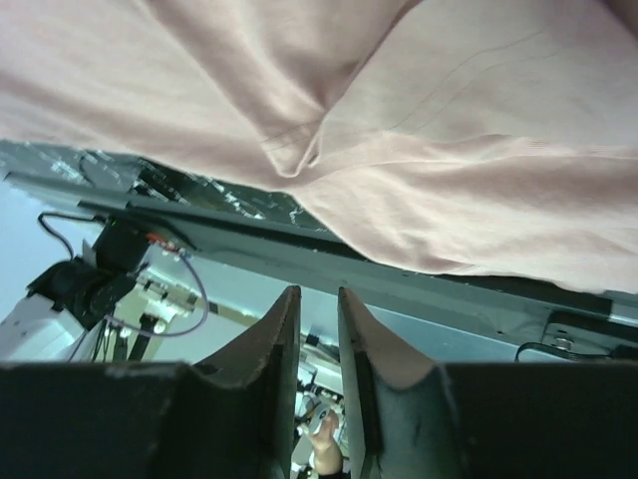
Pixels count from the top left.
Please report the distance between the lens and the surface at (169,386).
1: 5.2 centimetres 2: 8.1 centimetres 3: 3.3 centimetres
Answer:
3
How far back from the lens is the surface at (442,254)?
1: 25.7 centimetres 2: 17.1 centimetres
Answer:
1
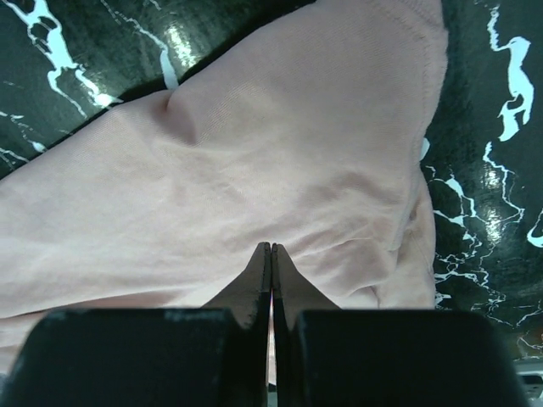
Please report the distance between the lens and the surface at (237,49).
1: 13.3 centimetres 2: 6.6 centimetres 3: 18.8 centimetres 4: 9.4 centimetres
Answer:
1
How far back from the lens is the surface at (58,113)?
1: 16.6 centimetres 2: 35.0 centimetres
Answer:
1
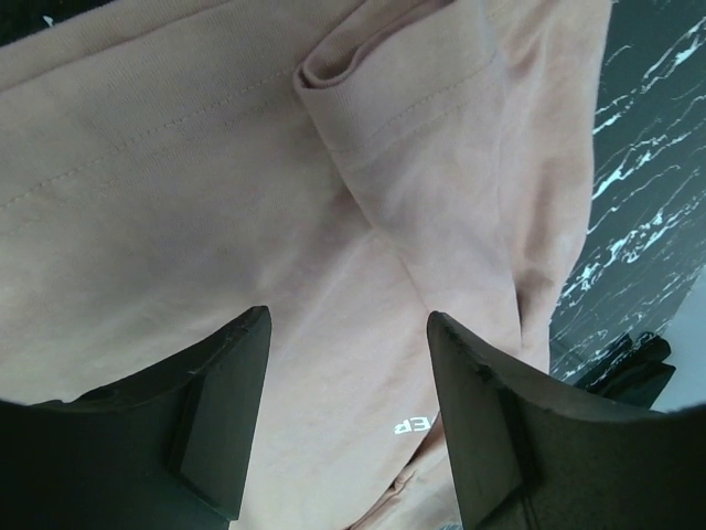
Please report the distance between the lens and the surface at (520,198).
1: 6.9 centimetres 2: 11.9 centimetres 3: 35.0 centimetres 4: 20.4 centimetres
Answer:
4
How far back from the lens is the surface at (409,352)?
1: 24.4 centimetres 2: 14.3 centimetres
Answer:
1
